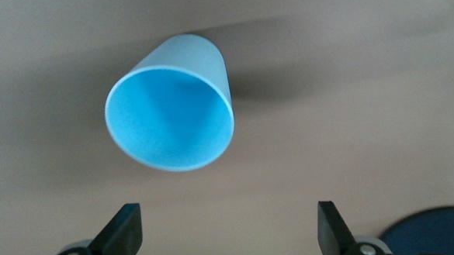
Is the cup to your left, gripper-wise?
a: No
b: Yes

b

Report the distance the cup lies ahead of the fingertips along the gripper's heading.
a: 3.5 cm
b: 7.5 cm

b

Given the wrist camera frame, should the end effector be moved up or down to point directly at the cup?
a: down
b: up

b

